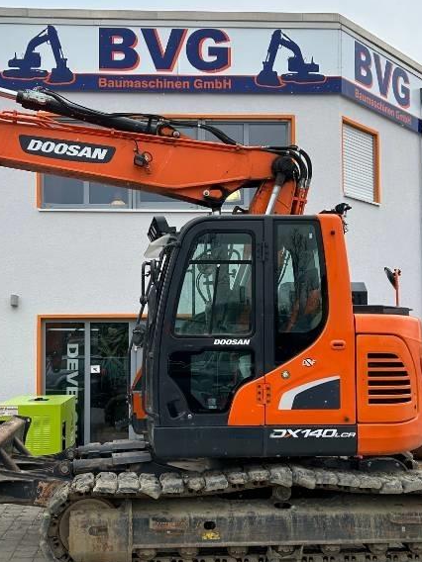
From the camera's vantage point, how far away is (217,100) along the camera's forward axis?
1260 centimetres

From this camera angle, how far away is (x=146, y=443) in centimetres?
651

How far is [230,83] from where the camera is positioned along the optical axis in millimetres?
12533

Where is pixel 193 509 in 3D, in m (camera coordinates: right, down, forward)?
(-0.13, 1.76, 5.76)

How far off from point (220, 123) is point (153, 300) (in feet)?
23.0

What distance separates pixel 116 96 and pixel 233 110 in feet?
6.31

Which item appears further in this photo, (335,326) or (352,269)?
(352,269)

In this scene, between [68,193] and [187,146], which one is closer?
[187,146]

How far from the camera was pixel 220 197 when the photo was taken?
23.2ft

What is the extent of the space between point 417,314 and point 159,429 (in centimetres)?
998

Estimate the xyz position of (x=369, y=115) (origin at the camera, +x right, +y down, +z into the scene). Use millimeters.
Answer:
(2824, -2948, 13759)

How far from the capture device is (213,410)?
231 inches

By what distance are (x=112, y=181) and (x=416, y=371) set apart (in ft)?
10.4

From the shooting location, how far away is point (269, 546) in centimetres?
580

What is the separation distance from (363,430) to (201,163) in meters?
2.81

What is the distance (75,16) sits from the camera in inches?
480

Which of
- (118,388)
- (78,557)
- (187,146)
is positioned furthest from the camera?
(118,388)

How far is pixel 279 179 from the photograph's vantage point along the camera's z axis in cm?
701

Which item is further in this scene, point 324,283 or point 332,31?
point 332,31

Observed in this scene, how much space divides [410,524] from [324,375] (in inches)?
52.8

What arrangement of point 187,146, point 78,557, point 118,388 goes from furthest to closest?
point 118,388 > point 187,146 > point 78,557

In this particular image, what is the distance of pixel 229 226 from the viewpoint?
19.8 ft

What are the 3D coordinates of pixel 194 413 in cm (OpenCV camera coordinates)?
(-13, 103, 587)
